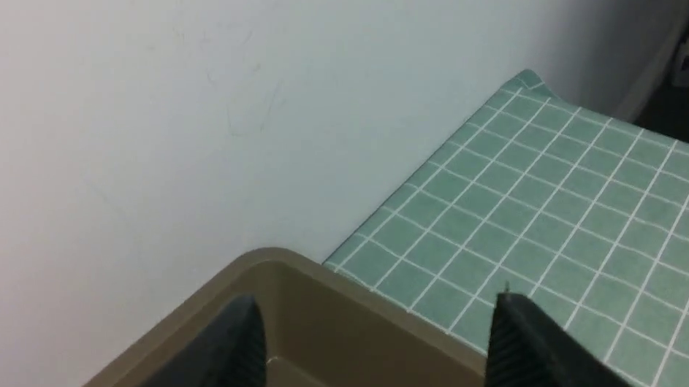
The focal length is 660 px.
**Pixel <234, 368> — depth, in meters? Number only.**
0.096

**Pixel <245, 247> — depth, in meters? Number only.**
0.509

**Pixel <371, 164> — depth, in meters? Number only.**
0.629

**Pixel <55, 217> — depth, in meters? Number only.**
0.350

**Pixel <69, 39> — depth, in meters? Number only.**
0.311

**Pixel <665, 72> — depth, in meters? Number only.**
2.051

